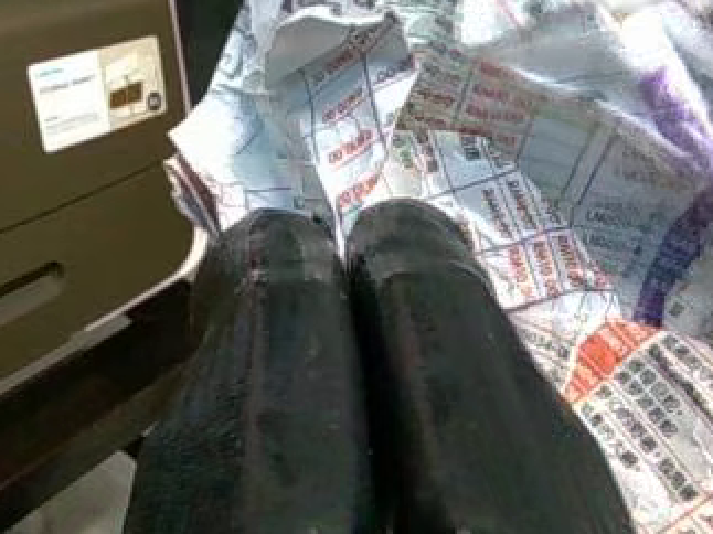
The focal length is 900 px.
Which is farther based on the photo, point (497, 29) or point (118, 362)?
point (118, 362)

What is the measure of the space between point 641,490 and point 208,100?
72 millimetres

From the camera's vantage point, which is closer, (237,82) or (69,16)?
(237,82)

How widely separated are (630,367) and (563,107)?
0.036 meters

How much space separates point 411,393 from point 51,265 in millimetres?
484

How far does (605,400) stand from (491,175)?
0.111 feet

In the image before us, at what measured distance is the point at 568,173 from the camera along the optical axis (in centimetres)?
13.1

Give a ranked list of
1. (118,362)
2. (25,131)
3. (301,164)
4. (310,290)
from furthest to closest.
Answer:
1. (118,362)
2. (25,131)
3. (301,164)
4. (310,290)

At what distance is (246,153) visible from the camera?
0.380 feet

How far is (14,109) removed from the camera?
1.530 feet

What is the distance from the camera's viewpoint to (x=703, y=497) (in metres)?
0.115

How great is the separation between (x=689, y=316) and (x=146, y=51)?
0.461 m

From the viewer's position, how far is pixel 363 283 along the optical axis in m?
0.088

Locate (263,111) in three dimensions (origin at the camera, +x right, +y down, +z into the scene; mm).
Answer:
(-12, -20, 117)

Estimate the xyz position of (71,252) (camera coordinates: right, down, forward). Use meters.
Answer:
(-0.168, -0.008, 0.519)

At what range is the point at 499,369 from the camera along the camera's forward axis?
0.070m

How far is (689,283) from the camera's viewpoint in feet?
0.433

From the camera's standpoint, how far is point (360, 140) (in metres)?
0.115

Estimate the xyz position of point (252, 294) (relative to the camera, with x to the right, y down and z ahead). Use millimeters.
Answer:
(-9, 2, 76)

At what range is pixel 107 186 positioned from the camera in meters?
0.531

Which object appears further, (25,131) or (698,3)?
(25,131)

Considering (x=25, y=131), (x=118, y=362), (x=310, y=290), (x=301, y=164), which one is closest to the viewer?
(x=310, y=290)
